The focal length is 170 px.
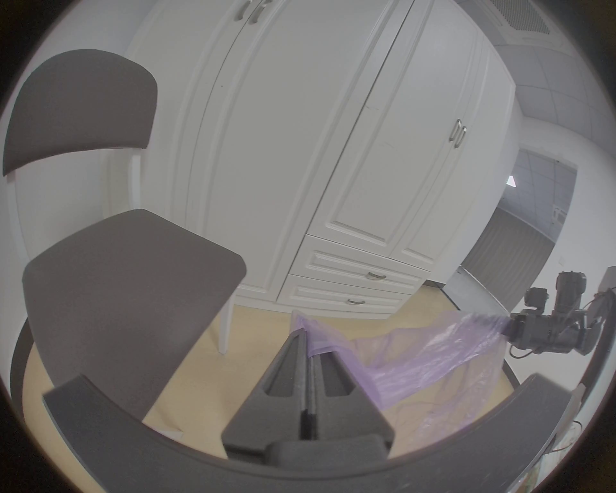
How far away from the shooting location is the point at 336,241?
60.3 cm

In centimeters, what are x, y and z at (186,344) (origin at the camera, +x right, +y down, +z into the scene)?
(-15.3, 12.2, 16.1)

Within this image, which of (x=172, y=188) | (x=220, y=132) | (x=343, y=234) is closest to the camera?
(x=220, y=132)

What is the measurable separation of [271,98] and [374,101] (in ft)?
0.958

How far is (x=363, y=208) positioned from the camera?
549 millimetres

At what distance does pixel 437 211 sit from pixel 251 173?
74.9cm

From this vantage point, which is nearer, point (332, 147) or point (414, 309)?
point (332, 147)

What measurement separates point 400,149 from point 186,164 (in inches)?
25.92

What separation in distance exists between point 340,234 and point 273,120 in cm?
41.5

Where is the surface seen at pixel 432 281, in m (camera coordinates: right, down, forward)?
(1.660, 0.449, 1.870)

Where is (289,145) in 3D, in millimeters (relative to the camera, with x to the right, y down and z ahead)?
(-50, -276, 410)

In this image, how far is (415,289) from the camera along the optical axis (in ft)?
2.891

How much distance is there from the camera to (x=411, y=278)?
0.812 metres

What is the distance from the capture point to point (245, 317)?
0.684 metres

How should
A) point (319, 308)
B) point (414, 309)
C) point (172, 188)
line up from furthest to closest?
point (414, 309), point (319, 308), point (172, 188)

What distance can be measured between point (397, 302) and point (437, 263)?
33.2cm

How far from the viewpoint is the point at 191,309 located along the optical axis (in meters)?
0.196

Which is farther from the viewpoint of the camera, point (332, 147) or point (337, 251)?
point (337, 251)

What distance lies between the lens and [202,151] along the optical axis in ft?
1.218

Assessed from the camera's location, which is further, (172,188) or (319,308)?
(319,308)

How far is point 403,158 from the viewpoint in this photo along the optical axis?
18.53 inches

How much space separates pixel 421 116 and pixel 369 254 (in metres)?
0.549

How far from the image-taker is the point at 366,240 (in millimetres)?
624
